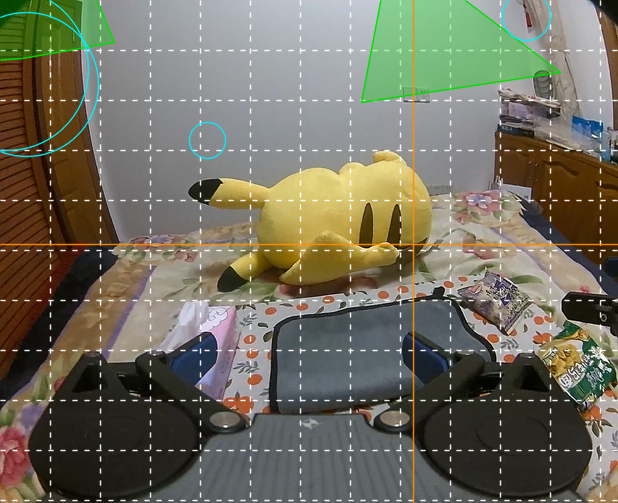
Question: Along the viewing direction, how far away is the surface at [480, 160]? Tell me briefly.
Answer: About 157.8 cm from the camera.

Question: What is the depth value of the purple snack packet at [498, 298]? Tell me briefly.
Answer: Somewhere near 41.4 cm.

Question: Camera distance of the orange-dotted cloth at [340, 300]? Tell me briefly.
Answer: 51.9 cm or so.

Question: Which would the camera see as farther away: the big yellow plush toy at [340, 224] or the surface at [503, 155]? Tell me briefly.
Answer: Farther: the surface at [503, 155]

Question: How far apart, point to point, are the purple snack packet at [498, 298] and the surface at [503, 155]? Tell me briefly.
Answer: Somewhere around 161.1 cm.

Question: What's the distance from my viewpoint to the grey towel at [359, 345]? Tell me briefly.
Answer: 39.8 cm, roughly.

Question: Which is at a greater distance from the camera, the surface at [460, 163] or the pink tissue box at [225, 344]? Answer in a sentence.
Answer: It's the surface at [460, 163].

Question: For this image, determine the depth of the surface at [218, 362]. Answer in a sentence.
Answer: The camera is 34.5 cm from the surface at [218, 362].

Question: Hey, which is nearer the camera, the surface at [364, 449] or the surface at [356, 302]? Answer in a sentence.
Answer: The surface at [364, 449] is nearer the lens.

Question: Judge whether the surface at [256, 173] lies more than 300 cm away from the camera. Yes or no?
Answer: no

